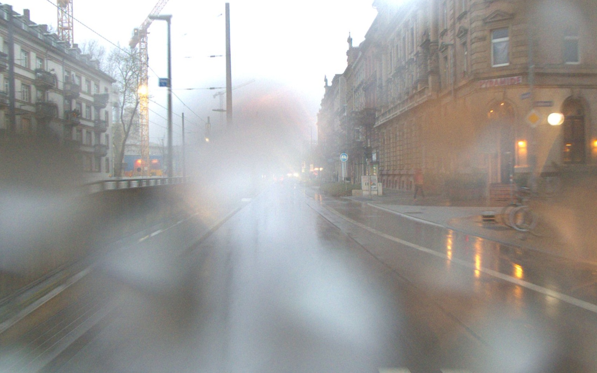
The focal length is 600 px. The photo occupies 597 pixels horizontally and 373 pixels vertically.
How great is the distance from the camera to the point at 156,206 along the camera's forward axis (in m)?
11.4

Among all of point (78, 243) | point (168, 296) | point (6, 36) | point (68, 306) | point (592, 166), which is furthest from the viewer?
point (6, 36)

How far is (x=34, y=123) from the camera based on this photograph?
60449 mm

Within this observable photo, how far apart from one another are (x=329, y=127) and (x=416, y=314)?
39626 millimetres

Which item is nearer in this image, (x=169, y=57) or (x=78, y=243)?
(x=78, y=243)

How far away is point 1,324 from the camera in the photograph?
16.4ft

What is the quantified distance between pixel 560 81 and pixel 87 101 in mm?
60866

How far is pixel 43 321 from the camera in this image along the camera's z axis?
5.50m

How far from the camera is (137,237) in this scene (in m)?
9.84

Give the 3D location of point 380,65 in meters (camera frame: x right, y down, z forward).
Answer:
(8.85, -12.52, 64.76)

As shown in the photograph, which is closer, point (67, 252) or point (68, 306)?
point (68, 306)

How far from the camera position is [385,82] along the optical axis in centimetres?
6097

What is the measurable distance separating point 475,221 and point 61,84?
59.9 m

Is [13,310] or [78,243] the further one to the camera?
[78,243]

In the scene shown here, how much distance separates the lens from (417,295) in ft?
25.2

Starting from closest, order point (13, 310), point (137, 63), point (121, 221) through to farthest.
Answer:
point (13, 310) < point (121, 221) < point (137, 63)

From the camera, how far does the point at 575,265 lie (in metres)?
13.3

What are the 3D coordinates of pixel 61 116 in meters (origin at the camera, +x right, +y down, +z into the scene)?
(-26.71, -7.51, 67.58)

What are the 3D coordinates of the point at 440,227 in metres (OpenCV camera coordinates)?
(4.46, 1.22, 18.92)

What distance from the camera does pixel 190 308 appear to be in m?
6.73

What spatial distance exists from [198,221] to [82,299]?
9.43 metres

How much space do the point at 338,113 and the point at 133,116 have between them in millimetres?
32814

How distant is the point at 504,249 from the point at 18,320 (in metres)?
14.4
